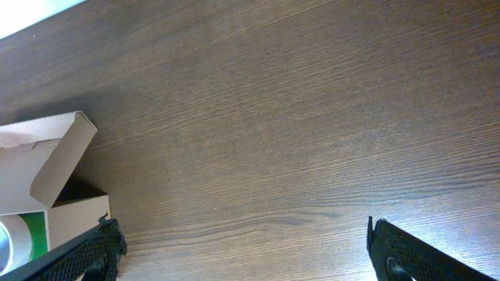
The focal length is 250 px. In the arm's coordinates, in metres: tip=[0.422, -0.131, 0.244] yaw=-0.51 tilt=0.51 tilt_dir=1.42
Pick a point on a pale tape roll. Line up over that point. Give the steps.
Pale tape roll: pixel (14, 231)
Spot straight below the gripper: (284, 173)
Gap right in the picture ≈ -0.364 m
Gap up in the picture ≈ -0.082 m
Picture right, in the arm's axes = (cos(yaw), sin(yaw)) = (cos(-0.51), sin(-0.51)) = (0.873, -0.488)
Picture up, in the arm's axes = (-sin(yaw), cos(yaw)) = (0.488, 0.873)
Move = gap right × picture right + gap up × picture up = -0.364 × (0.873, -0.488) + (-0.082) × (0.488, 0.873) = (-0.358, 0.106) m
Target = tip + move = (0.422, -0.131) + (-0.358, 0.106) = (0.064, -0.025) m
Distance to move = √((-0.358)² + 0.106²) = 0.373 m
Lined up to begin with (within 0.02 m)? 0.373 ≥ 0.02, so no
